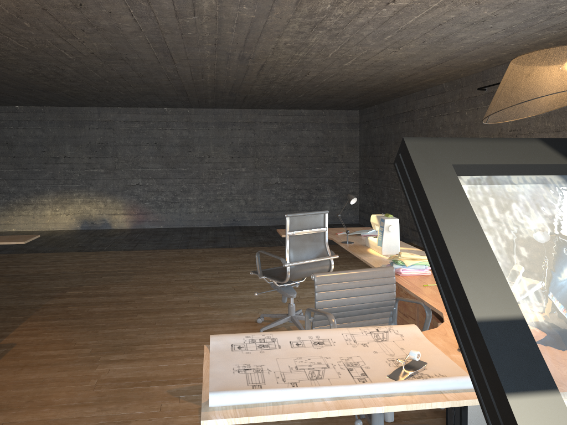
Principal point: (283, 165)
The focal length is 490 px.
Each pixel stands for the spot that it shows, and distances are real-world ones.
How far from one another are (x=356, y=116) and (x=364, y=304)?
8870 millimetres

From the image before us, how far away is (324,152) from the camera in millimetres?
11075

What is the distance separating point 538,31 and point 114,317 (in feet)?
14.7

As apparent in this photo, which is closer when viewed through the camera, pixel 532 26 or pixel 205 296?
pixel 532 26

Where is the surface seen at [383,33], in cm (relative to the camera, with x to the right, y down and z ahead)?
(86, -113, 420)

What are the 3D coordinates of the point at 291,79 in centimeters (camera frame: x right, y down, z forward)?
(11, -117, 667)

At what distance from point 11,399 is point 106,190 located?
25.6ft

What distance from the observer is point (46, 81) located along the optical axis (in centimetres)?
683

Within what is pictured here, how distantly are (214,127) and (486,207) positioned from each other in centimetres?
1191

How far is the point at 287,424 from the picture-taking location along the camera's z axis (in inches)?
105

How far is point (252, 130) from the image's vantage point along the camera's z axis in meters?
10.8

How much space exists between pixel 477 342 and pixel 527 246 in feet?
63.6

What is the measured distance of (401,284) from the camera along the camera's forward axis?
2751 millimetres

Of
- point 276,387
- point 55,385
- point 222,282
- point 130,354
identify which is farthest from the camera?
point 222,282

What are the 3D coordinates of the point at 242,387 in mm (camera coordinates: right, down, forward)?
(-129, 696, 1531)

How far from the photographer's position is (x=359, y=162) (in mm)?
11187

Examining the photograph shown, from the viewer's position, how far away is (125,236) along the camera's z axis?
945cm

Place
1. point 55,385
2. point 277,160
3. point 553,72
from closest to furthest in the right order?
point 553,72
point 55,385
point 277,160

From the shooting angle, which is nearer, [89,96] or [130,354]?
[130,354]

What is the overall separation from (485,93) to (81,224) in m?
8.32

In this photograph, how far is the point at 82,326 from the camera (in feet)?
13.8

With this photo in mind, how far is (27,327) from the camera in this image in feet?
13.7

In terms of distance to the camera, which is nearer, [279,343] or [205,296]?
[279,343]
